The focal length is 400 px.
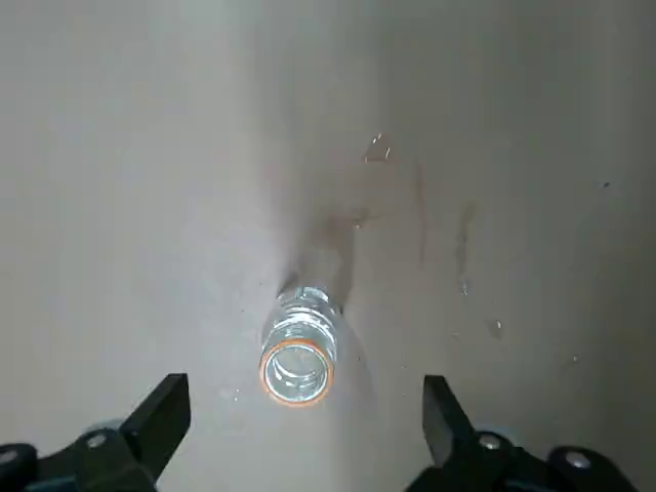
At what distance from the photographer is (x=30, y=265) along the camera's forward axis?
0.320m

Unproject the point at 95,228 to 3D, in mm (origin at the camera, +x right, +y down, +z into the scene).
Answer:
(-186, -19, 314)

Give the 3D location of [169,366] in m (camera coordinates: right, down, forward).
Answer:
(-0.136, 0.098, 0.337)

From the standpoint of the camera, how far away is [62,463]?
94mm

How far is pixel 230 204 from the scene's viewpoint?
12.19 inches

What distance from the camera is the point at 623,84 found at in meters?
0.290

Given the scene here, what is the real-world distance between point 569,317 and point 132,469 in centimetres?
34.2

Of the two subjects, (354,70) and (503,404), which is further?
(503,404)

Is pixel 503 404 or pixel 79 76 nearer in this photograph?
pixel 79 76

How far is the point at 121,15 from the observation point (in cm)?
28.4

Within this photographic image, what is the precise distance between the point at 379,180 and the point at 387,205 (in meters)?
0.020

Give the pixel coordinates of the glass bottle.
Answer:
[300, 353]

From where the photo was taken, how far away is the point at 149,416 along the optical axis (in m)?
0.110

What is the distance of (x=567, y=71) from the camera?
28.8 cm

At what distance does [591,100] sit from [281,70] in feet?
0.758

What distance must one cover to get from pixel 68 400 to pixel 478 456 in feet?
1.227

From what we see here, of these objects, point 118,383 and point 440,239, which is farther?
point 118,383

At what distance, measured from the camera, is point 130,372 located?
1.110 ft
